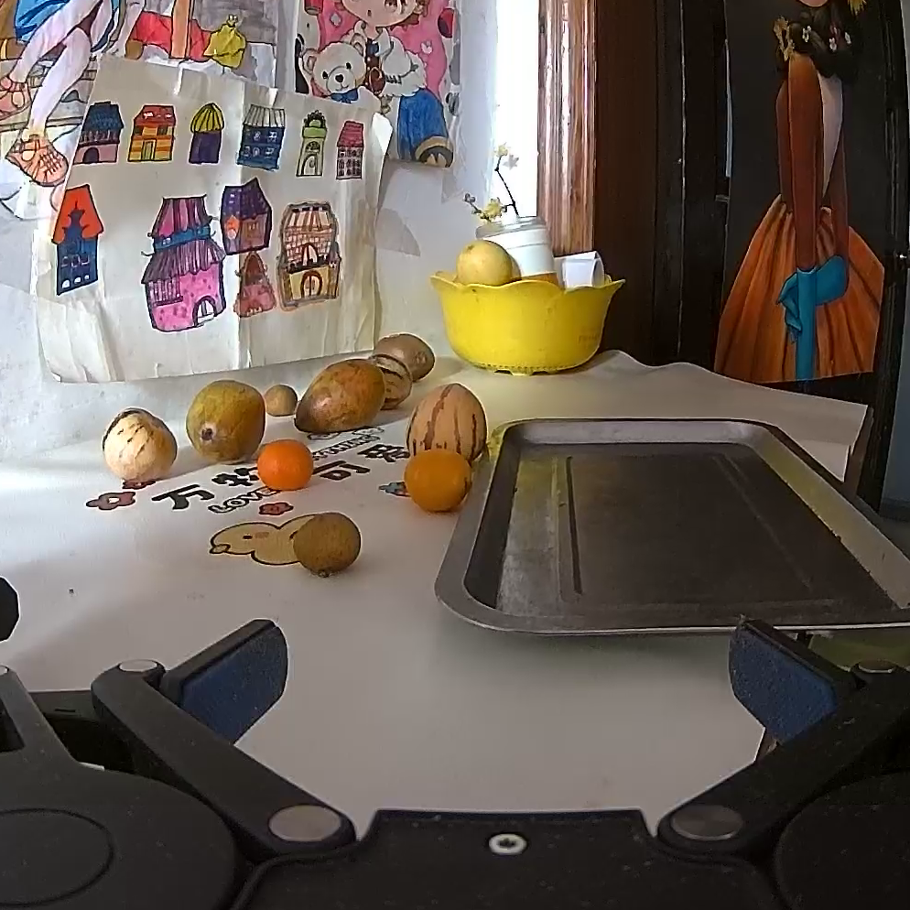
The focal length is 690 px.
true width of the longan ... 0.03 m
more distant: the longan or the metal tray ... The longan
